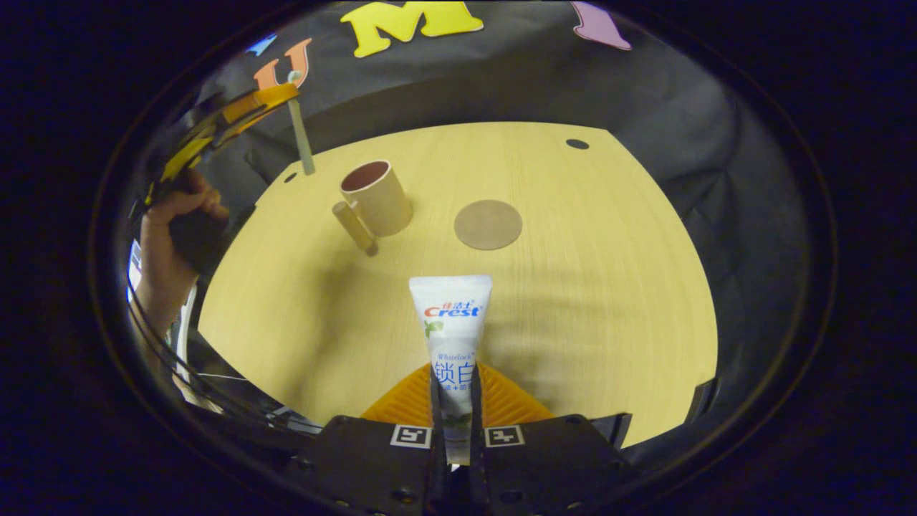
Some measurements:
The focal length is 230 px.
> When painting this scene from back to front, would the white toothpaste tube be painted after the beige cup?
yes
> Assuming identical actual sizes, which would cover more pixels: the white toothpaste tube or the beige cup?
the white toothpaste tube
